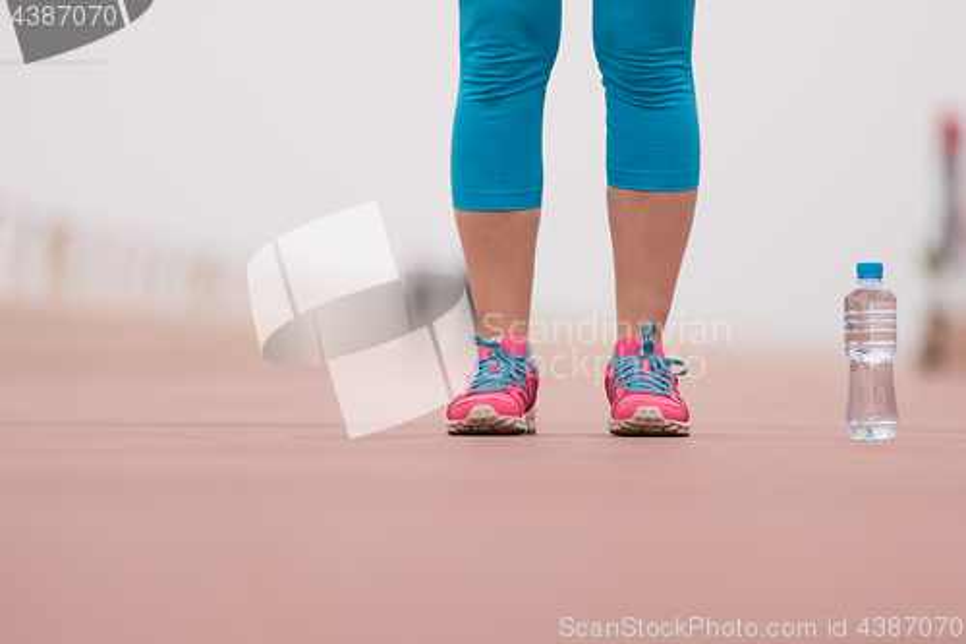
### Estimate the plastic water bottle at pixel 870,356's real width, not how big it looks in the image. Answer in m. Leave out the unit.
0.06

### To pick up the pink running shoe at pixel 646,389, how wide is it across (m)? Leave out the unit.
0.09

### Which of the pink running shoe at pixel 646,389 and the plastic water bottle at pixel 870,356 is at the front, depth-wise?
pink running shoe

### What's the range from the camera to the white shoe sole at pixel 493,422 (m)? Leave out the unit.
1.73

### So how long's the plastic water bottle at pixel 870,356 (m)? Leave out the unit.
0.23

